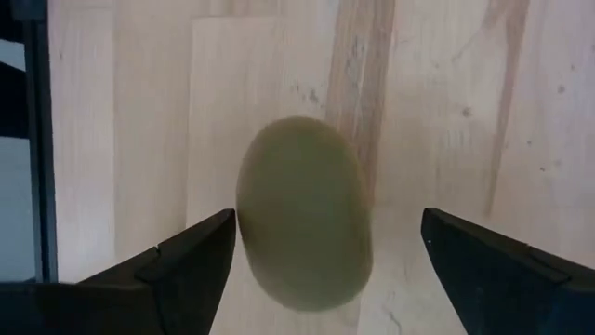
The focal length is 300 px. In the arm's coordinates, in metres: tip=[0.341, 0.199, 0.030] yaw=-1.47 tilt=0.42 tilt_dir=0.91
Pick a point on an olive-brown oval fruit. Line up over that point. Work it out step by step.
Olive-brown oval fruit: at (302, 212)
Spot straight below the gripper: (327, 220)
Gap right in the image ≈ -0.006 m
Gap up in the image ≈ 0.005 m
Image right, in the arm's axes = (cos(yaw), sin(yaw)) = (cos(-1.47), sin(-1.47)) = (0.101, -0.995)
Image up, in the arm's axes = (-sin(yaw), cos(yaw)) = (0.995, 0.101)
Move = gap right * image right + gap up * image up = -0.006 * (0.101, -0.995) + 0.005 * (0.995, 0.101) = (0.004, 0.006) m
New position = tip + move = (0.341, 0.199) + (0.004, 0.006) = (0.345, 0.205) m
Length of the move = sqrt(0.004^2 + 0.006^2) = 0.007 m
Lined up before moving (within 0.02 m)? 0.007 < 0.02, so yes
